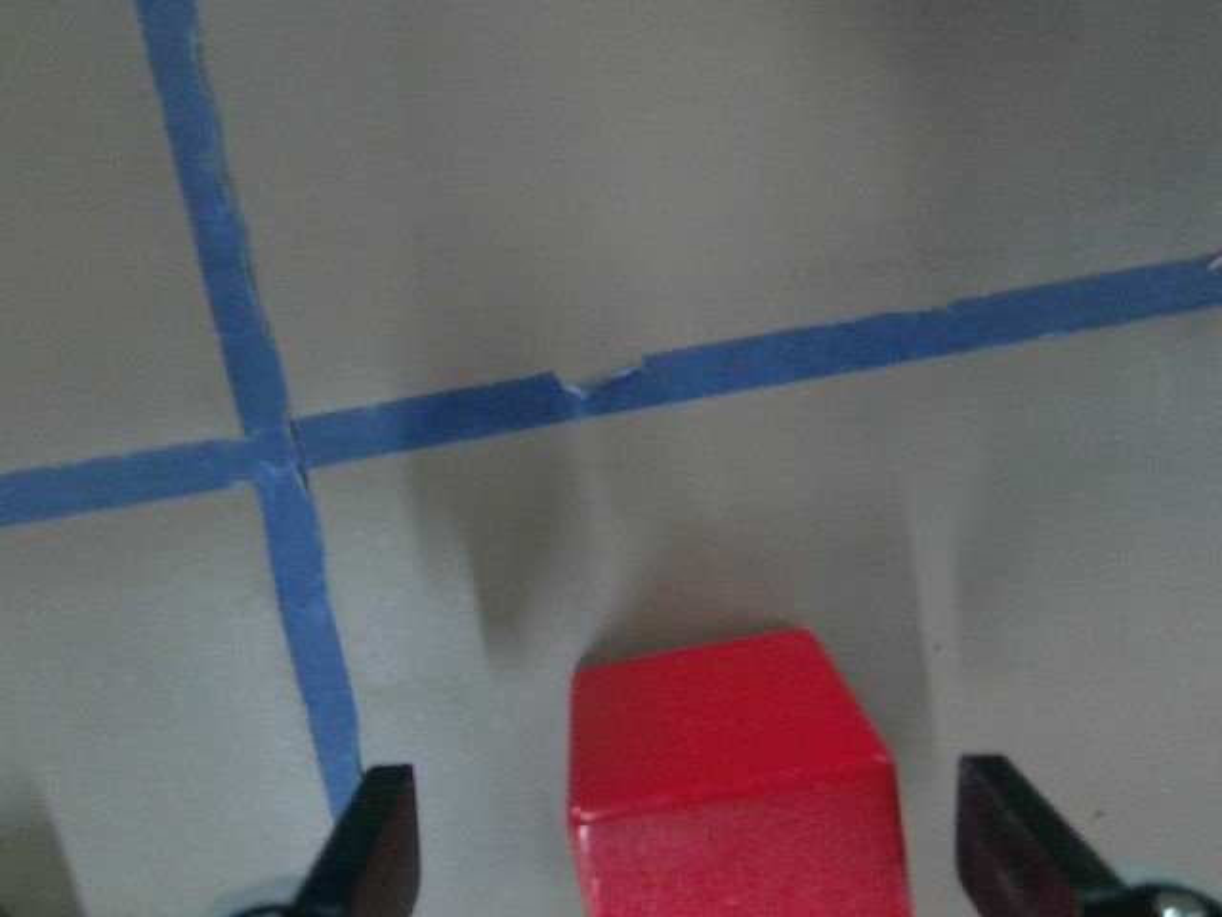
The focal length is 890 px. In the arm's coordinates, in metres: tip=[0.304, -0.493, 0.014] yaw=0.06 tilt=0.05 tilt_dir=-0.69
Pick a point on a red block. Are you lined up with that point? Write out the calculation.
Red block: pixel (732, 774)
Spot straight below the gripper: (680, 778)
Gap right in the image ≈ 0.005 m
Gap up in the image ≈ 0.014 m
Image right, in the arm's axes = (cos(yaw), sin(yaw)) = (cos(0.06), sin(0.06)) = (0.998, 0.060)
Image up, in the arm's axes = (-sin(yaw), cos(yaw)) = (-0.060, 0.998)
Move = gap right · image right + gap up · image up = 0.005 · (0.998, 0.060) + 0.014 · (-0.060, 0.998) = (0.004, 0.014) m
Goal = tip + move = (0.304, -0.493) + (0.004, 0.014) = (0.308, -0.479) m
Distance to move = √(0.004² + 0.014²) = 0.015 m
Lined up (within 0.02 m)? 0.015 < 0.02, so yes
